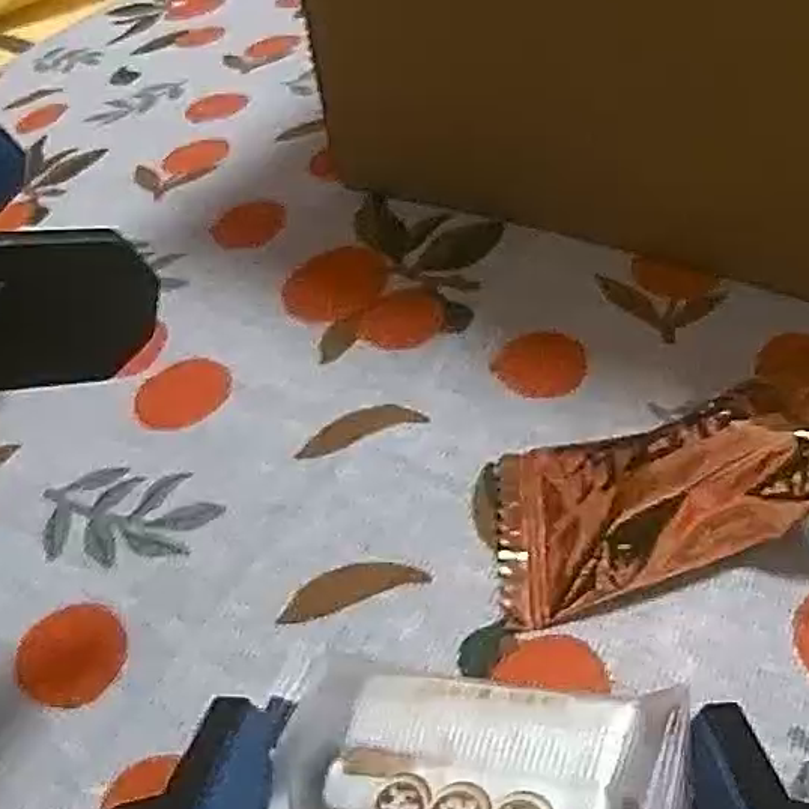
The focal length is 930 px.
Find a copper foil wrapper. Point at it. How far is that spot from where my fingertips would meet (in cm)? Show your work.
Where the fingertips would meet: pixel (480, 736), depth: about 12.9 cm
Copper foil wrapper: pixel (611, 521), depth: about 14.2 cm
Ahead = object depth - fingertip depth = 14.2 - 12.9 = 1.3 cm
Right of the fingertips: about 2.0 cm
Down from the fingertips: about -3.0 cm
Distance = sqrt(ahead^2 + right^2 + down^2) = sqrt(1.3^2 + 2.0^2 + (-3.0)^2) = 3.8 cm
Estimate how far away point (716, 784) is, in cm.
10.6
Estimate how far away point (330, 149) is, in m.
0.23
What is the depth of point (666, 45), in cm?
15.9
